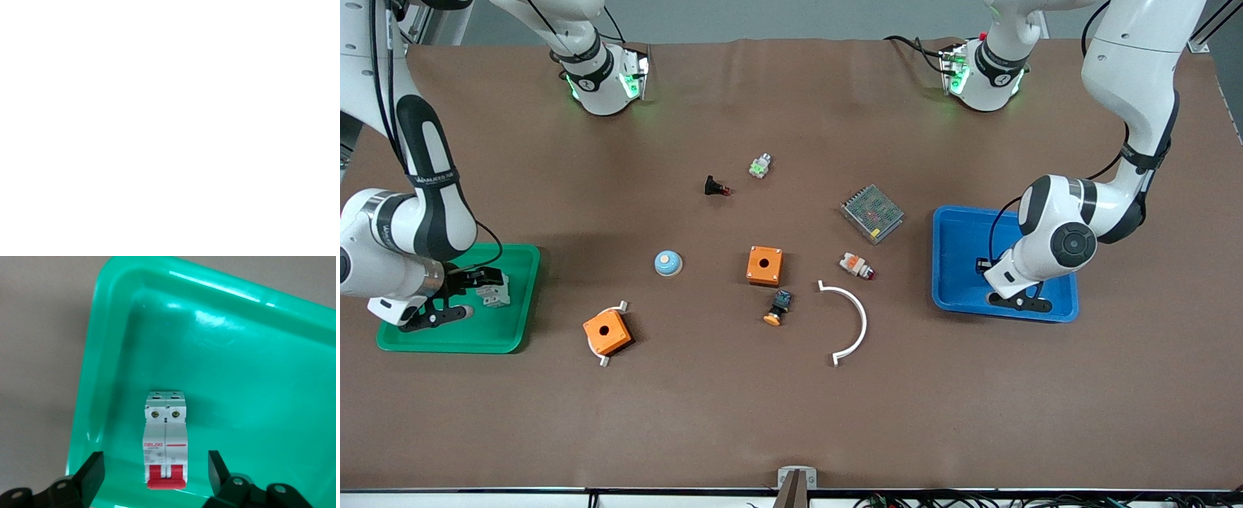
I want to know how far the spot at pixel (261,377) is from the camera.
Close to 208 mm.
What's the length of the vector from the green tray at (261,387) to the spot at pixel (15,334)?
About 255 mm apart.
How long would a straight line from the spot at pixel (280,264) to the breaker at (165,440) be?
Looks like 180 mm.
Please determine how far apart the spot at pixel (13,397) and the spot at pixel (261,377) are.
About 265 mm apart.
How far back from the lens is the breaker at (165,440)?
Its depth is about 161 mm.
I'd like the distance from the camera to the spot at pixel (15,334).
That's 197 mm.
Find the depth of the green tray at (261,387).
About 211 mm from the camera.
More than 420 mm between the camera and the spot at pixel (280,264)? Write 1 for yes and 0 for no.
0
